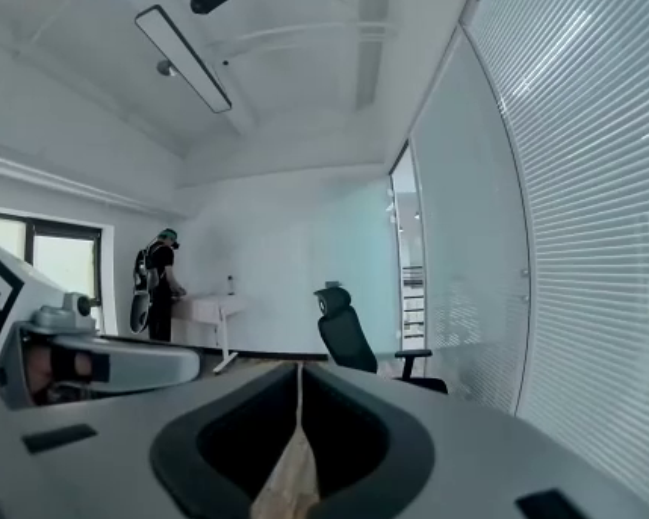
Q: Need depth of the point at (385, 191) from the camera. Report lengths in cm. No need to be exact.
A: Its depth is about 277 cm.
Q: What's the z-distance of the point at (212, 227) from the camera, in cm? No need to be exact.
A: 290 cm, roughly.
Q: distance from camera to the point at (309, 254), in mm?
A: The point at (309, 254) sits about 2806 mm away.
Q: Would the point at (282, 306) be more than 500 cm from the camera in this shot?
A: no
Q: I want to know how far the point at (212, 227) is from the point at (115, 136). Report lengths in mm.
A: roughly 1688 mm
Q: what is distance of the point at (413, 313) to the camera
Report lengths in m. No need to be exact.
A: Around 2.80 m.
